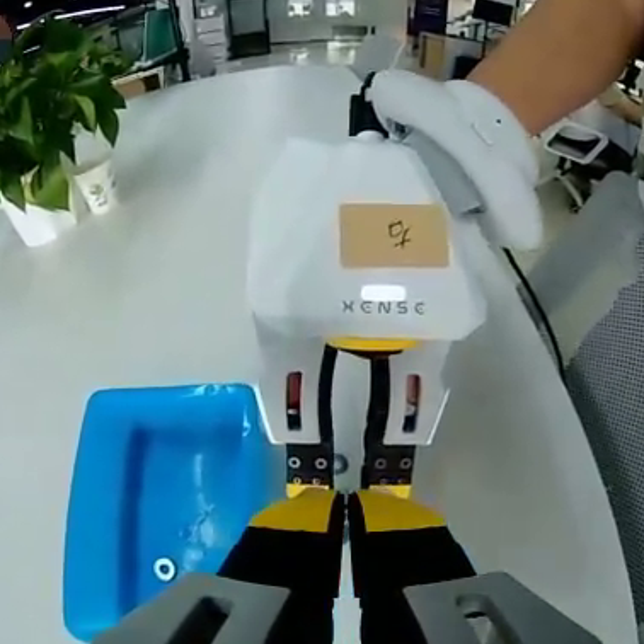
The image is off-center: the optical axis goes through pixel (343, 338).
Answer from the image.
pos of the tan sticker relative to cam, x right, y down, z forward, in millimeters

(8, -21, 78)

